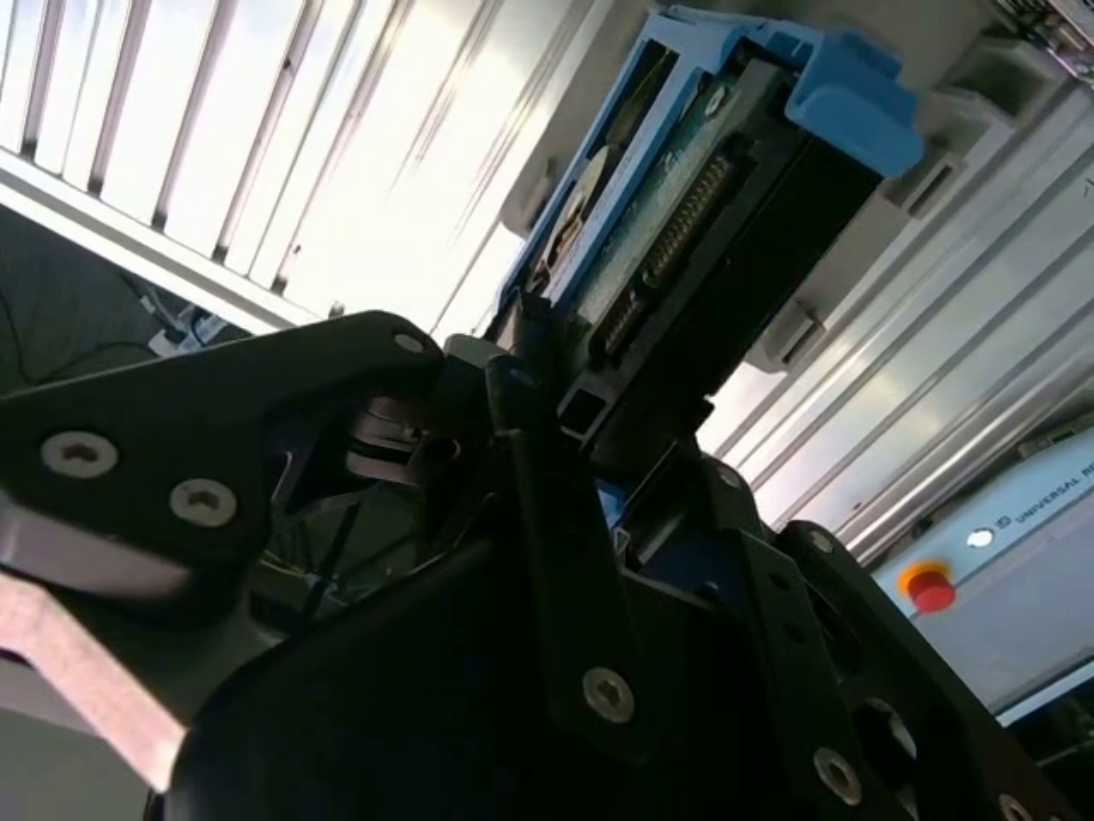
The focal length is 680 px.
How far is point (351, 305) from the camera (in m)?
0.446
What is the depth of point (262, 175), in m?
0.404
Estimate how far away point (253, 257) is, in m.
0.433
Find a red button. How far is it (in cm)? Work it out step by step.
Pixel: (932, 594)
Edges: (916, 574), (944, 608)
Size in the image = sqrt((944 - 916)^2 + (608 - 574)^2) = 44 px
Real size ≈ 3.0 cm
Distance = focal length * real size / size in the image = 680 * 3.0 / 44 = 46.4 cm
